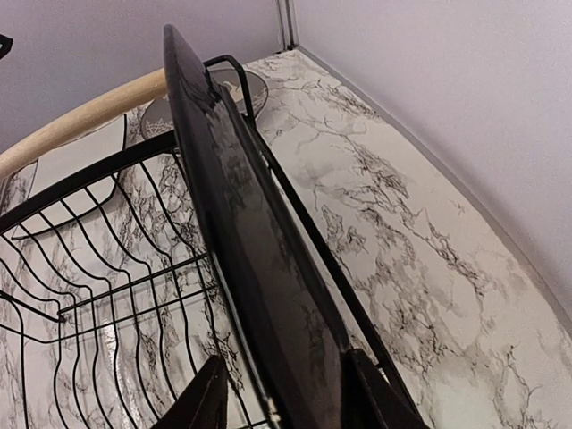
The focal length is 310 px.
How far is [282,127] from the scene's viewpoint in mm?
441

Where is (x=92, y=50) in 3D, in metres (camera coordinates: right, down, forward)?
(-0.379, -0.331, 0.489)

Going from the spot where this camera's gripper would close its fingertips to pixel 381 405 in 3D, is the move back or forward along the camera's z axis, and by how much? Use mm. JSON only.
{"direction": "back", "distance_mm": 34}

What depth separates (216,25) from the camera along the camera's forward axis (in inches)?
22.49

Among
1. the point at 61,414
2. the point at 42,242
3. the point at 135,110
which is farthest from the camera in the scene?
the point at 135,110

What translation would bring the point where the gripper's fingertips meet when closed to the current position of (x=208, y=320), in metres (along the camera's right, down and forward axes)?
(-0.069, 0.054, 0.191)

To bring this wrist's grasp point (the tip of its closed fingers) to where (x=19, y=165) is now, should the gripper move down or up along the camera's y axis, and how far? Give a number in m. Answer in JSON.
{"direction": "up", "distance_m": 0.087}

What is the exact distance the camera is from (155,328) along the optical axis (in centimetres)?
28.5

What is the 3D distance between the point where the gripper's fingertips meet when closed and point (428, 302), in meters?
0.225

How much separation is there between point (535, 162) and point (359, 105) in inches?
11.13

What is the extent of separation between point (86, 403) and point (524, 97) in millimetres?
539

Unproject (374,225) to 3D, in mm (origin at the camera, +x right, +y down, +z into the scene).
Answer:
(103, 14, 323)

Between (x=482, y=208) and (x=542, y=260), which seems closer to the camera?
(x=542, y=260)

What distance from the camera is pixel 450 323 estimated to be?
0.812ft

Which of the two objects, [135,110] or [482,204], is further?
[135,110]

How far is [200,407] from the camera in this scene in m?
0.063

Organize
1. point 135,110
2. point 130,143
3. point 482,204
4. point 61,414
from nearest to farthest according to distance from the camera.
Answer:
1. point 61,414
2. point 482,204
3. point 130,143
4. point 135,110

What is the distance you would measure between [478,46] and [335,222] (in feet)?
0.819

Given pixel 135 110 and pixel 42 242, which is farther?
pixel 135 110

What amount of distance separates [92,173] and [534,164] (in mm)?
403

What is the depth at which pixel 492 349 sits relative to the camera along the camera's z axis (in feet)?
0.732

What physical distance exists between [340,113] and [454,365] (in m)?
0.368

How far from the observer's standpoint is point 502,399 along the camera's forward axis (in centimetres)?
19.2

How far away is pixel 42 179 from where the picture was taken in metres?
0.475

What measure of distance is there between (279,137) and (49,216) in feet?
1.286

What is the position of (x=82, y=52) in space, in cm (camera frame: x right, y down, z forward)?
(-39.9, -32.7, 48.1)

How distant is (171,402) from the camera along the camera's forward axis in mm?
238
